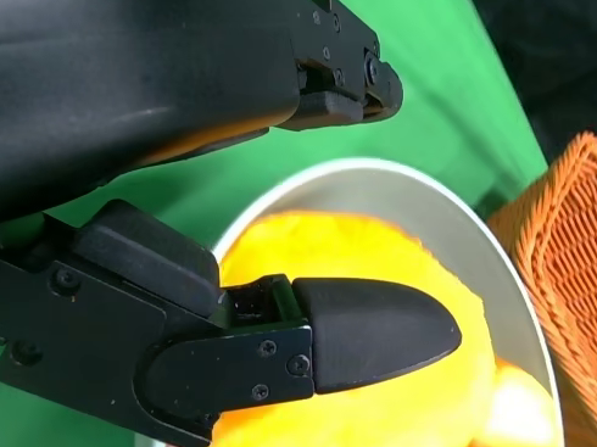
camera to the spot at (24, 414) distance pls ~178 millimeters
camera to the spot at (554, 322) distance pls ~265 millimeters
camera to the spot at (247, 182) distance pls ~265 millimeters
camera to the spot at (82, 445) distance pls ~186 millimeters
